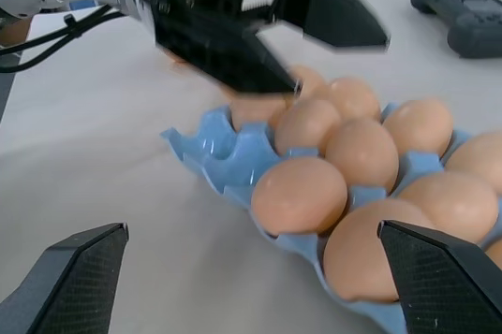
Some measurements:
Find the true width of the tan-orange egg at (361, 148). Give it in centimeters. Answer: about 3.9 cm
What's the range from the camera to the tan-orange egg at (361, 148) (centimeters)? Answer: about 20.2 cm
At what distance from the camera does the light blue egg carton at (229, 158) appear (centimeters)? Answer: about 21.5 cm
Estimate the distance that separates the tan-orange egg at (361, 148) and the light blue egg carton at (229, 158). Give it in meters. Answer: about 0.073 m
